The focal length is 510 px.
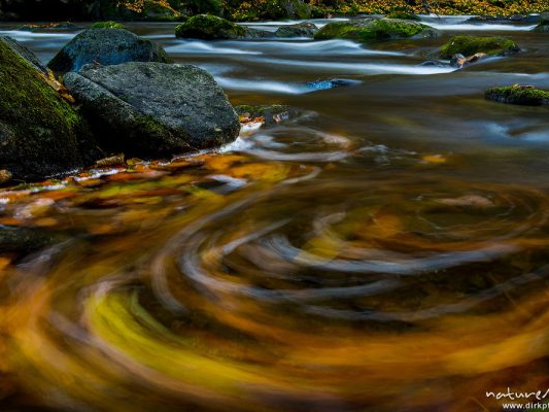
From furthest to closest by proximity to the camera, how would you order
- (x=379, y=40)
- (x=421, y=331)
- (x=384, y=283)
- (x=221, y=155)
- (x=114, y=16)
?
(x=114, y=16), (x=379, y=40), (x=221, y=155), (x=384, y=283), (x=421, y=331)

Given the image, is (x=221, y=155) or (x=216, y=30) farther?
(x=216, y=30)

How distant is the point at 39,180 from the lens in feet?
13.9

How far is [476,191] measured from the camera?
3822mm

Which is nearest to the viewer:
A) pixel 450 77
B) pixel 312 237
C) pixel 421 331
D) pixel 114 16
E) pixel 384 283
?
pixel 421 331

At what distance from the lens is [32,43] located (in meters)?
15.9

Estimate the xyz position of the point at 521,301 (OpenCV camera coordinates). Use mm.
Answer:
(1134, 437, 2320)

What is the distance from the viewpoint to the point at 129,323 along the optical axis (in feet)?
7.36

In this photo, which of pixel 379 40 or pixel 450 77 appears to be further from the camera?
pixel 379 40

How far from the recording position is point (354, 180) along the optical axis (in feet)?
14.0

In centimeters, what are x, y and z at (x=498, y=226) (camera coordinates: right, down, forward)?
(139, 12, 314)

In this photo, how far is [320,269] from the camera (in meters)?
2.67

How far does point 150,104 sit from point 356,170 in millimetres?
2084

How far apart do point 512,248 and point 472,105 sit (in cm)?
530

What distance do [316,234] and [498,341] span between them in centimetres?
132

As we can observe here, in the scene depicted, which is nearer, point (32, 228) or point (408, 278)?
point (408, 278)

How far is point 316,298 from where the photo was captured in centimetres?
240

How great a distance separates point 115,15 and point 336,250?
27.5 meters

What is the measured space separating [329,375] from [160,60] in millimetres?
8638

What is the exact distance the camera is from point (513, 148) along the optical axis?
5.36 meters

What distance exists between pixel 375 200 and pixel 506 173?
1.50m

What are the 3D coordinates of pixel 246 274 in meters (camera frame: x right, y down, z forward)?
(-0.14, 0.36, 2.67)

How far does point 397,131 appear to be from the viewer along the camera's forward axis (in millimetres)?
6192
